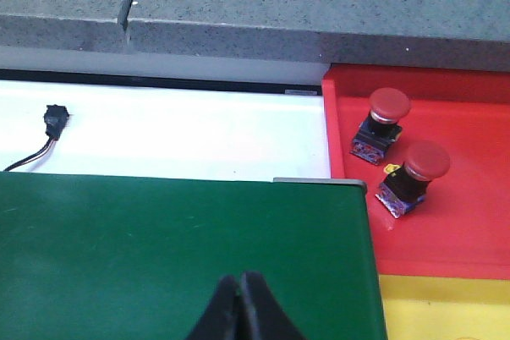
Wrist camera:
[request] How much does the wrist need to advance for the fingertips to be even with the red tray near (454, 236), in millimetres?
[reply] 261 mm
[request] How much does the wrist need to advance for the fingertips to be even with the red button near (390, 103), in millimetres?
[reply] 292 mm
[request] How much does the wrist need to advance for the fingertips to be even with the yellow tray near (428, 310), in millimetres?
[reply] 206 mm
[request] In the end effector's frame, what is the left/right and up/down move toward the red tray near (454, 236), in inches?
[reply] right by 7.9 in and down by 4.2 in
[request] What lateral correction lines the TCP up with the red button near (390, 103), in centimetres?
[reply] right by 13.6 cm
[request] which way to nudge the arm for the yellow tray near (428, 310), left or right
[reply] right
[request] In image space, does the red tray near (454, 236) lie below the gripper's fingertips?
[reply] no
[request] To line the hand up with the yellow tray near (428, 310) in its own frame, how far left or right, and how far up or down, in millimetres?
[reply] right by 160 mm and down by 150 mm
